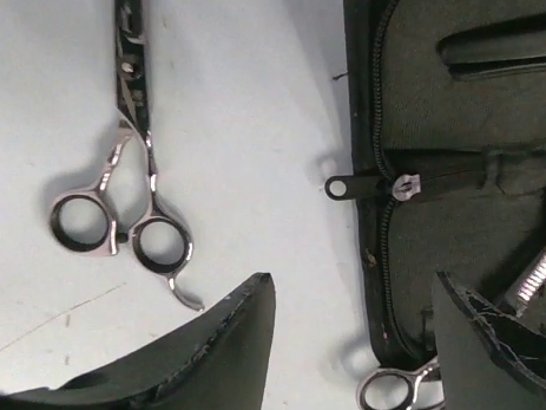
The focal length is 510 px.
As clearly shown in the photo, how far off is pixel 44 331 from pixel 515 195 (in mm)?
206

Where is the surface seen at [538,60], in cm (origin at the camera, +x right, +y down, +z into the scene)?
(9.7, -5.3, 17.5)

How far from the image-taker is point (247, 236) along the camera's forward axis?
0.213 metres

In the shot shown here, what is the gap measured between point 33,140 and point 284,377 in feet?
0.463

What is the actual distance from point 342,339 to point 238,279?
0.054 metres

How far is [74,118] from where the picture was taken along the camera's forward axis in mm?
204

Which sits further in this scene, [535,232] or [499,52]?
[535,232]

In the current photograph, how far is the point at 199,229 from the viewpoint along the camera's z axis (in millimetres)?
214

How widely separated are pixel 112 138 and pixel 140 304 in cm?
7.0

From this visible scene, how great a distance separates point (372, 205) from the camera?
0.201 meters

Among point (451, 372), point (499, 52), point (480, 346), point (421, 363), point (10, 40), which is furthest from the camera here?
point (421, 363)

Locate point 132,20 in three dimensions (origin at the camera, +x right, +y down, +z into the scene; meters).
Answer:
(-0.048, -0.065, 0.190)

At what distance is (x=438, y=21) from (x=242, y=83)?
0.076 m

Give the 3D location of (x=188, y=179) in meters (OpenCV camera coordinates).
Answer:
(-0.032, -0.010, 0.208)

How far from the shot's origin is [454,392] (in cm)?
10.7

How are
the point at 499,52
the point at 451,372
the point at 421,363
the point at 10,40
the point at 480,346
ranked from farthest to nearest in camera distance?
the point at 421,363 > the point at 10,40 > the point at 499,52 > the point at 451,372 > the point at 480,346

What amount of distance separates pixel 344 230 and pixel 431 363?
7.4 cm

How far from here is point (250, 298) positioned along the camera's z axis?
12.1cm

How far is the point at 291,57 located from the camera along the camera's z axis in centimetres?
19.2

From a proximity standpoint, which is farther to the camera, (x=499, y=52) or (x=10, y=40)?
(x=10, y=40)

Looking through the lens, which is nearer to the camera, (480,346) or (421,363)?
(480,346)

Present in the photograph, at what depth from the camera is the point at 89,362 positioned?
0.234 metres

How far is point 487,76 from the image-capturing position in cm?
18.0
